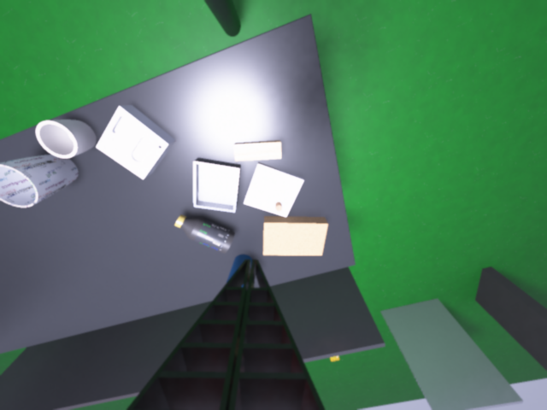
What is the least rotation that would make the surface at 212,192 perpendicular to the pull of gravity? 0 deg
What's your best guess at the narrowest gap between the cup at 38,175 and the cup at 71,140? 29 millimetres
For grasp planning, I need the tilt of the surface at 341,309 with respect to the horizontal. 90 deg
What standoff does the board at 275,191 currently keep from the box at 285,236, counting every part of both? 8 millimetres
